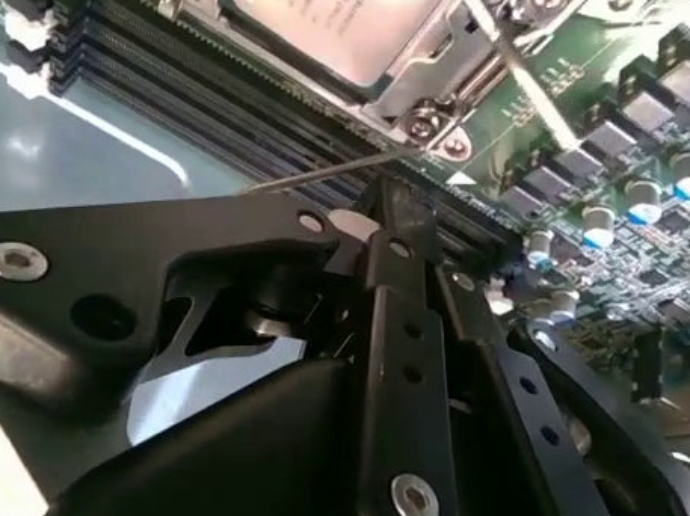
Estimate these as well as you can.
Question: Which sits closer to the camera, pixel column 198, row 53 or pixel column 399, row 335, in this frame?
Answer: pixel column 399, row 335

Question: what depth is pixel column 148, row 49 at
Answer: 15.9 centimeters

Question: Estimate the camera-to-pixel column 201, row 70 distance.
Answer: 16.0 centimeters

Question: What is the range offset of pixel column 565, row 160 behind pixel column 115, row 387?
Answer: 7.1 centimeters

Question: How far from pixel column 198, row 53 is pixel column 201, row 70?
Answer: 0.5 centimeters

